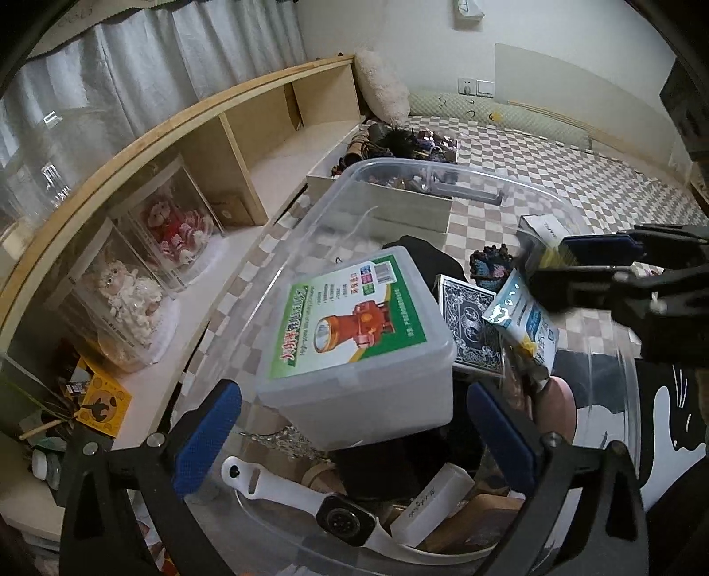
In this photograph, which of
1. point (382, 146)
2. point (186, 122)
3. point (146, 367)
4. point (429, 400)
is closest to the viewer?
point (429, 400)

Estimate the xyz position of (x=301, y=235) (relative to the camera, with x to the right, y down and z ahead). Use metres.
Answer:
(-0.038, -0.052, 0.202)

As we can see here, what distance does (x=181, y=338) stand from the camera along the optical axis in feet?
1.214

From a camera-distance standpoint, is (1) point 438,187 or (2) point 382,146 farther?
(2) point 382,146

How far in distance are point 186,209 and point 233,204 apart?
9.4cm

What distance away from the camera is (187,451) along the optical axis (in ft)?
0.208

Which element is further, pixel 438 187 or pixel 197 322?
pixel 197 322

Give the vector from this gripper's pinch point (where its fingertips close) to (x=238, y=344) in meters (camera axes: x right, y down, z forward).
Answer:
(-0.069, -0.010, 0.023)

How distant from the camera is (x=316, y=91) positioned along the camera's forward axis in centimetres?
78.1

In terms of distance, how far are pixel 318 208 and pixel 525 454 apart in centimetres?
22.2

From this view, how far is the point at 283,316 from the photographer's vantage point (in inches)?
5.79

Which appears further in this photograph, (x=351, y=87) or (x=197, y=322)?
(x=351, y=87)

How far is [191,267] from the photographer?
0.436m

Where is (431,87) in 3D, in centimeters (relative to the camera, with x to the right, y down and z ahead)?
(35.6, -97.0, 89.4)

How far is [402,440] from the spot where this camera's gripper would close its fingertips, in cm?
6.2

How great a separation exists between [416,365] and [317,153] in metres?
0.766

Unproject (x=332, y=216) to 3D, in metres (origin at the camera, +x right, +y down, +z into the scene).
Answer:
(-0.017, -0.078, 0.233)

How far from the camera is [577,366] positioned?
287 millimetres

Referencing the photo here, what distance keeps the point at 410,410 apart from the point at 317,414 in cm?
4.3

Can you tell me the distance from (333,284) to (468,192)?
8.35 inches

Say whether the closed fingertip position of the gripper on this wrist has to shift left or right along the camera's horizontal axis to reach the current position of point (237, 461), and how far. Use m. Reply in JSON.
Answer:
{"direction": "left", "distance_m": 0.072}

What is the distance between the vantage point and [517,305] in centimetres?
18.5

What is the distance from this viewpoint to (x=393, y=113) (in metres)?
0.828

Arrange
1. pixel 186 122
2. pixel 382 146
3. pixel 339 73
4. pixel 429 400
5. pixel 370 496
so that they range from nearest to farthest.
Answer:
pixel 429 400, pixel 370 496, pixel 186 122, pixel 382 146, pixel 339 73

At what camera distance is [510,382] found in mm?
173

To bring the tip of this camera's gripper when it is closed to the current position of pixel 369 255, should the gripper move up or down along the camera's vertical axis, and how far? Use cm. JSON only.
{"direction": "up", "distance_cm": 6.5}

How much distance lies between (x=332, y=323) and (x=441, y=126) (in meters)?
1.035
